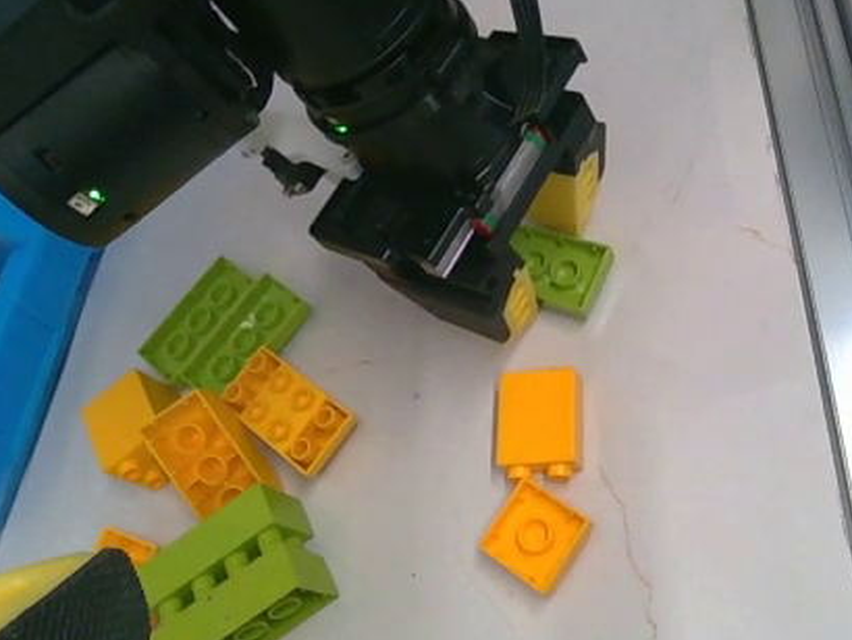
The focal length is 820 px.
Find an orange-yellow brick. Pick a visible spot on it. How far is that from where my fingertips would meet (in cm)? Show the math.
Where the fingertips would meet: pixel (538, 593), depth ≈ 9.4 cm
Orange-yellow brick: pixel (198, 437), depth ≈ 34.6 cm
Forward = object depth - fingertip depth = 34.6 - 9.4 = 25.2 cm
Right of the fingertips ≈ -14.0 cm
Down from the fingertips ≈ 2.8 cm
Straight-line distance = sqrt(forward^2 + right^2 + down^2) = sqrt(25.2^2 + (-14.0)^2 + 2.8^2) = 29.0 cm
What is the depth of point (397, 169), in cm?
26.6
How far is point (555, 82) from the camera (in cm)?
28.1
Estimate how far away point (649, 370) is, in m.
0.331
